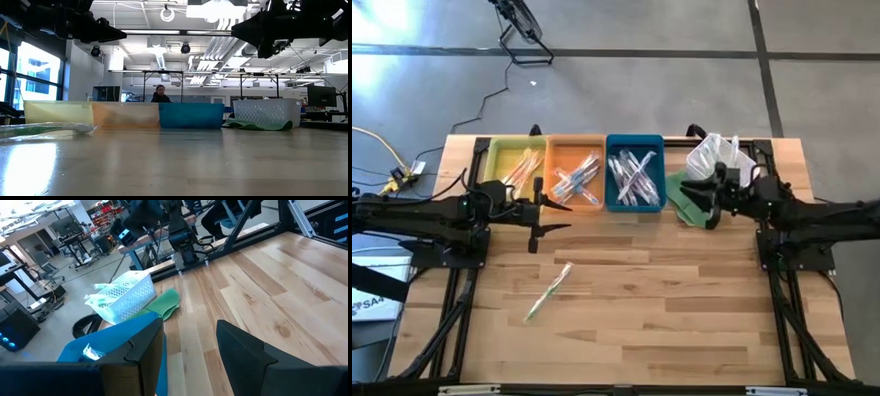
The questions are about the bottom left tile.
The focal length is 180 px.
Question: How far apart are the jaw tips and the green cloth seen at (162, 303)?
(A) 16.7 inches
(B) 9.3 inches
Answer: A

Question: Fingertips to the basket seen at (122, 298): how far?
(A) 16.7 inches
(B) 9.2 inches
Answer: A

